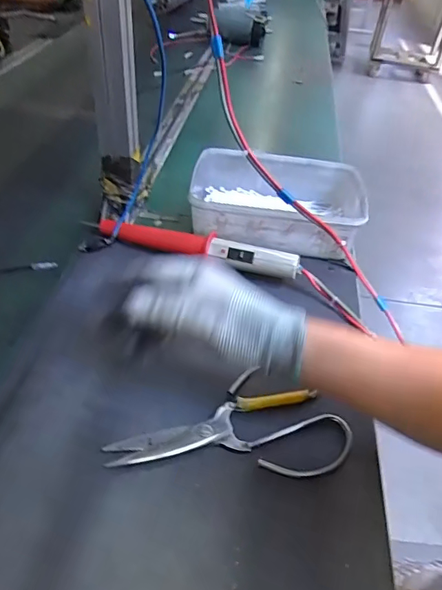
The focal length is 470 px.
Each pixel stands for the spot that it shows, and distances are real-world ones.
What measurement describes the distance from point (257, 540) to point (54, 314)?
290 mm

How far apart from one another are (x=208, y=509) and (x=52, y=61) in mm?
1237

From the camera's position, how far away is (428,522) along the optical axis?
1.07 metres

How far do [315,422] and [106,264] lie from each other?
0.29 m

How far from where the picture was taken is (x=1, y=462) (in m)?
0.37

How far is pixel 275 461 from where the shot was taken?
38.6 cm

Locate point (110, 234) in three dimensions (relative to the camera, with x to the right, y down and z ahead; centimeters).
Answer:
(-13.8, -7.6, 59.3)

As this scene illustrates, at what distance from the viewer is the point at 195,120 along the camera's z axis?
846 millimetres

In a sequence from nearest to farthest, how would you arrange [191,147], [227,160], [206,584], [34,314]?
1. [206,584]
2. [34,314]
3. [227,160]
4. [191,147]

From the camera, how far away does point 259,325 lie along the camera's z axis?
13.89 inches

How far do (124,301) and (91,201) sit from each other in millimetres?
354

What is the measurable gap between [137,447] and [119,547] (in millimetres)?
74

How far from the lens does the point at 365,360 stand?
0.36 meters

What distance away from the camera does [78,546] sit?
331 mm

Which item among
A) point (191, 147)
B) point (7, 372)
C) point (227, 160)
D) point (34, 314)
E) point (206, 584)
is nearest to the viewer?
point (206, 584)

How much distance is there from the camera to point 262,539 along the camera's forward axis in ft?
1.13

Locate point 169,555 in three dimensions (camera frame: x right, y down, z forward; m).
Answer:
(-0.037, 0.185, 0.335)

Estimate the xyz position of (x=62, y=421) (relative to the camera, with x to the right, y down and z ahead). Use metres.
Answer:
(-0.137, 0.109, 0.407)

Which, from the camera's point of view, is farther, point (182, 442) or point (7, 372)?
point (7, 372)

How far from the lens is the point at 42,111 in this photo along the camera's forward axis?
1.03 m

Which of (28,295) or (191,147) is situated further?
(191,147)

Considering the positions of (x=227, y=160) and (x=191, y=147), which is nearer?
(x=227, y=160)

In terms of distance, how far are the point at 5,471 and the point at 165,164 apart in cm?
53.2
